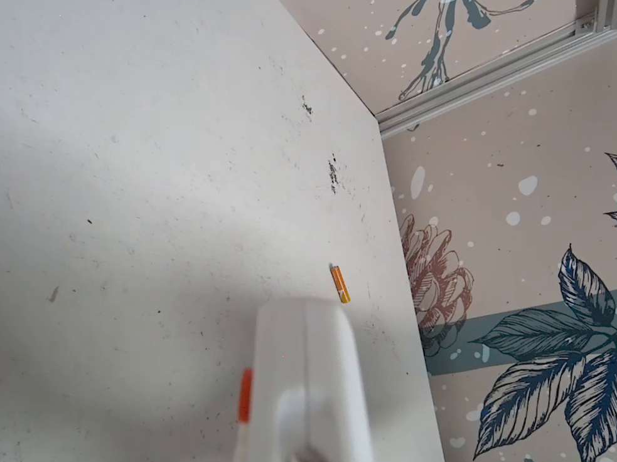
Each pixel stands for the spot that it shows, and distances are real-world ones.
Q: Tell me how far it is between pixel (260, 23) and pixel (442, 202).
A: 50.6 cm.
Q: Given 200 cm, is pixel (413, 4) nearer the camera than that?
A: Yes.
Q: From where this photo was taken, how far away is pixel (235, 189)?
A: 37.8 cm.
